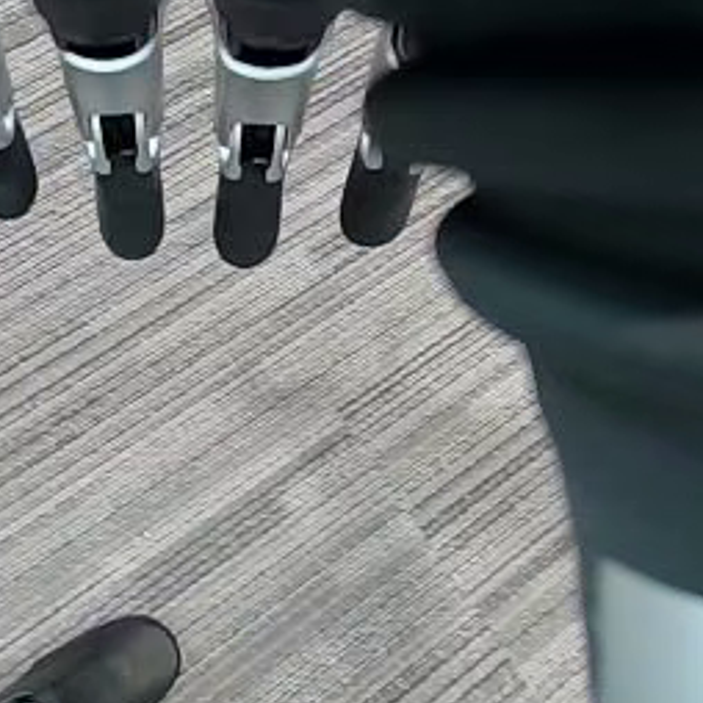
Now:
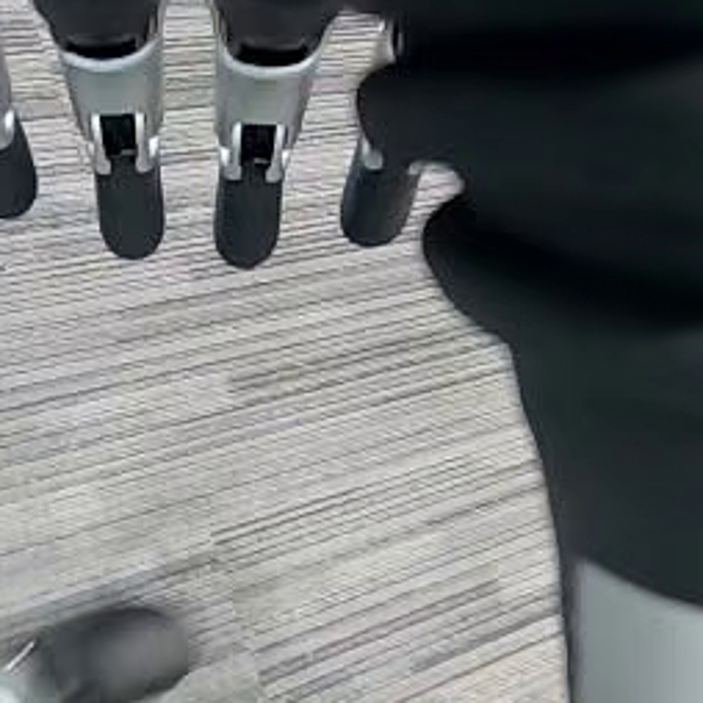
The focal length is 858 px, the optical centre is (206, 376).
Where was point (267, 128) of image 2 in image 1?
on the gripper
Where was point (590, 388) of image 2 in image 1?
on the gripper
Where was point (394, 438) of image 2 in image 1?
hidden
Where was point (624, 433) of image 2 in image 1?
on the gripper
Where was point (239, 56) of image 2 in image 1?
on the gripper
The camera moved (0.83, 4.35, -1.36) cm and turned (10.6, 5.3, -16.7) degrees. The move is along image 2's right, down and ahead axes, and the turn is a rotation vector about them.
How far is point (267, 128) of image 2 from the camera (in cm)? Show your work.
In image 1: it moves with the camera, so can't triangulate
Depth ≈ 16.1 cm
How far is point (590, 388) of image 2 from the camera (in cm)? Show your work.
In image 1: it moves with the camera, so can't triangulate
Depth ≈ 6.2 cm
